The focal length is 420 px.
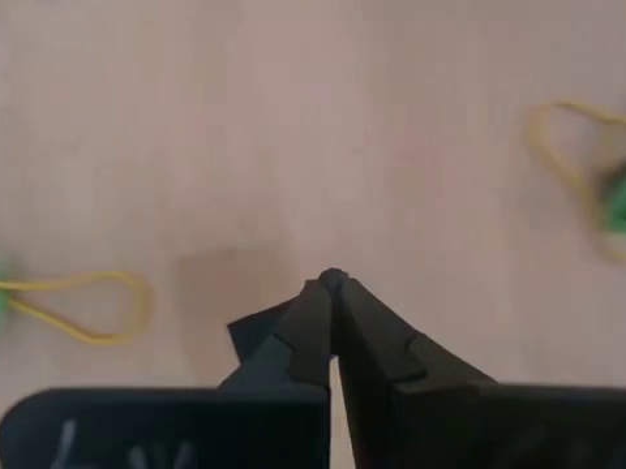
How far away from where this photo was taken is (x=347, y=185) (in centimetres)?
17.4

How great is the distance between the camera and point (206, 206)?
16.2 cm

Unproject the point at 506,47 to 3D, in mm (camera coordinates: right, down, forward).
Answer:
(82, -79, 186)

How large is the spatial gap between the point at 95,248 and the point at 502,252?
6.57 inches

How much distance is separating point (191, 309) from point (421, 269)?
9.6 centimetres

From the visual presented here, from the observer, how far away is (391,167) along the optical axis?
177mm

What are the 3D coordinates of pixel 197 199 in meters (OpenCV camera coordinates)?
(-0.045, -0.013, 0.162)

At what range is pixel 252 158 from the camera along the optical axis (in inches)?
6.51

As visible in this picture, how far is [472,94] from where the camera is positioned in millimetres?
184

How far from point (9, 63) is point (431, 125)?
16.5 centimetres

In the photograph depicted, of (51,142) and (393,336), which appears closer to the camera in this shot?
(393,336)

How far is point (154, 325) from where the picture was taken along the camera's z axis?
0.523 feet

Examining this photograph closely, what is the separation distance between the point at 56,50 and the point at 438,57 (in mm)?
151

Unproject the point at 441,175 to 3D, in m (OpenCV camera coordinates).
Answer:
(0.053, -0.025, 0.182)

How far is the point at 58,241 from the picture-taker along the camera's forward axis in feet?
0.496

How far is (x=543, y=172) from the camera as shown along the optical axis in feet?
0.628

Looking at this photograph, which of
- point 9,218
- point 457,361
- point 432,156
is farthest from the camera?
point 432,156

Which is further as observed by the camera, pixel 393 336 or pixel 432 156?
pixel 432 156

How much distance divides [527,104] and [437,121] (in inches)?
1.65

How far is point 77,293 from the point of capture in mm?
153

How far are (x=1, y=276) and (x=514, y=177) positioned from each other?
0.209 metres

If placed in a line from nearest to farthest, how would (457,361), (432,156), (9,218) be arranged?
(457,361)
(9,218)
(432,156)

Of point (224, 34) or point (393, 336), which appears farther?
point (224, 34)
